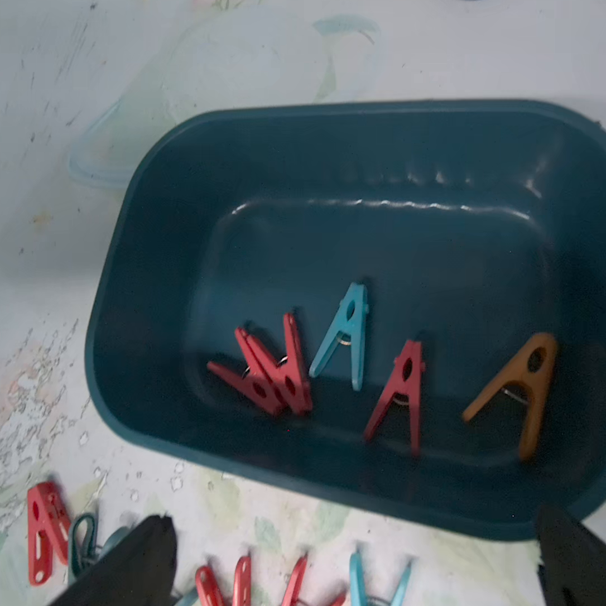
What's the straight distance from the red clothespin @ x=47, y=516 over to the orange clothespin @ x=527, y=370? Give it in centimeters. Approximately 30.5 cm
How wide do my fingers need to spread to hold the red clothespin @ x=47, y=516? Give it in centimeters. Approximately 2.7 cm
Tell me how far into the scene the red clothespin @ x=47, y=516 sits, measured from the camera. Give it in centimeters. Approximately 24.4 cm
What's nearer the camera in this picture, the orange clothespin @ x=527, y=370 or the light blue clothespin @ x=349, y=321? The orange clothespin
